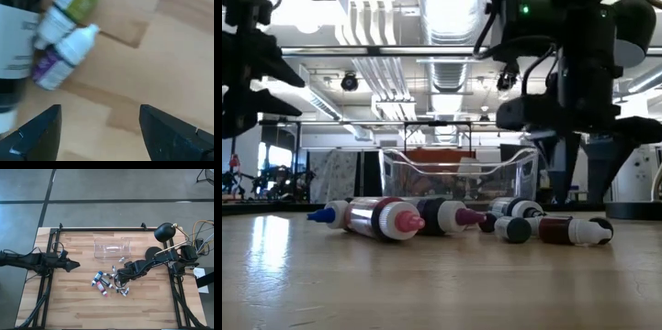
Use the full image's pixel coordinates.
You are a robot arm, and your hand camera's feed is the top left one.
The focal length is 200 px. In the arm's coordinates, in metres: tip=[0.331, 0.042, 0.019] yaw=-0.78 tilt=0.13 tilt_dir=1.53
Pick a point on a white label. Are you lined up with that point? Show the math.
White label: pixel (1, 40)
Going straight down, the gripper lands at: (105, 98)
Offset right in the image: about -0.052 m
Offset up in the image: about 0.041 m
Image right, in the arm's axes = (cos(yaw), sin(yaw)) = (cos(-0.78), sin(-0.78)) = (0.711, -0.703)
Image up, in the arm's axes = (-sin(yaw), cos(yaw)) = (0.703, 0.711)
Move = offset right * image right + offset up * image up = -0.052 * (0.711, -0.703) + 0.041 * (0.703, 0.711) = (-0.008, 0.066) m
Target = tip + move = (0.331, 0.042) + (-0.008, 0.066) = (0.323, 0.108) m
Distance to move = sqrt((-0.008)^2 + 0.066^2) = 0.066 m
Lined up (within 0.02 m)? 0.066 >= 0.02, so no
